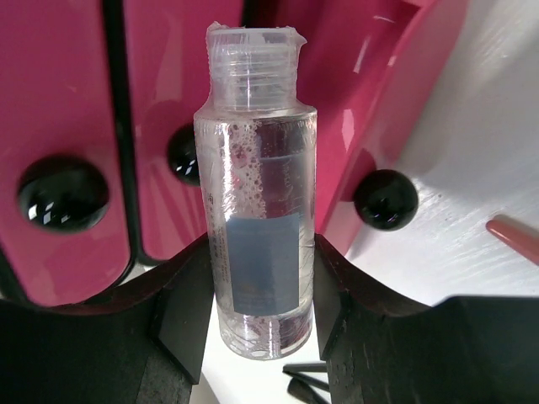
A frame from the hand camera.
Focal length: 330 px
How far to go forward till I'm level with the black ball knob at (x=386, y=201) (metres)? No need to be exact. 0.02
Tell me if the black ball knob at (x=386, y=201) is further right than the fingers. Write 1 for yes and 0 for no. 1
